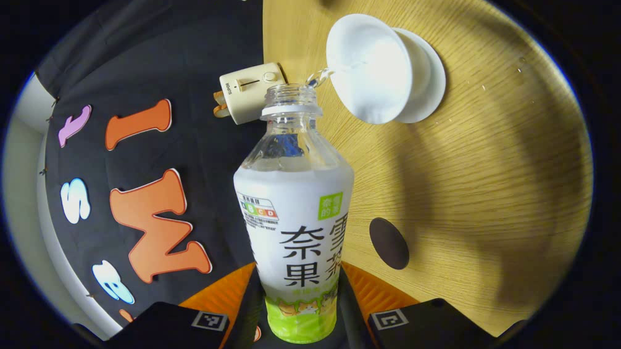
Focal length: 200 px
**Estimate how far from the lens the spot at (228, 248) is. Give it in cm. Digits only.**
49.3

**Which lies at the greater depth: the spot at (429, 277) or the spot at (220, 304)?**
spot at (429, 277)

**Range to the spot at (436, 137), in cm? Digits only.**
14.8

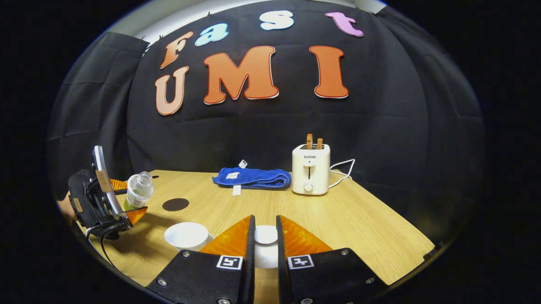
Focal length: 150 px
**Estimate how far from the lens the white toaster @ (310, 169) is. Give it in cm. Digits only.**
42.3

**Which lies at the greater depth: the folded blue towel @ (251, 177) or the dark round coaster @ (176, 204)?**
folded blue towel

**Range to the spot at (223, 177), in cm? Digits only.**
60.4

